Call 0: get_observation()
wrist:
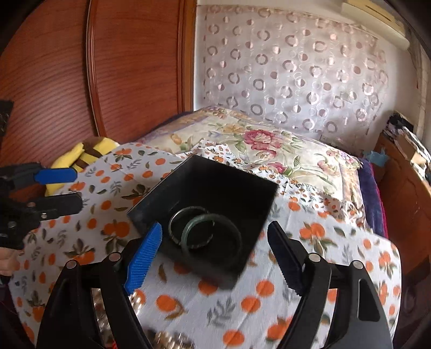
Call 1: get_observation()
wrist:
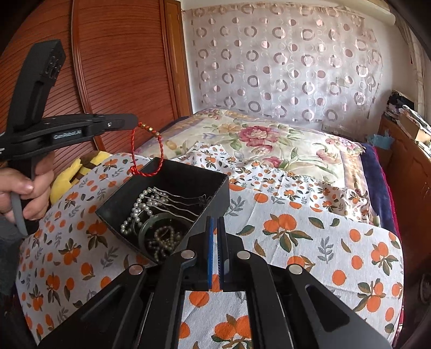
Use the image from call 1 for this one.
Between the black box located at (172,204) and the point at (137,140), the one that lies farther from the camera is the point at (137,140).
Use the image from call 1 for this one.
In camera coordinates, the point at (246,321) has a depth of 0.11 metres.
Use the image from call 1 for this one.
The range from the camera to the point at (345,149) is 0.82 metres.
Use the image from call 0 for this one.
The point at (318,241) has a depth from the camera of 0.19 metres.
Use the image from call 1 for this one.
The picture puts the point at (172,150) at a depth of 0.86 metres.
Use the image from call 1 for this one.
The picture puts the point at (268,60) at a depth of 1.39 metres.
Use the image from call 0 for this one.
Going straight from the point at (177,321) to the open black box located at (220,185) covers 0.18 metres.
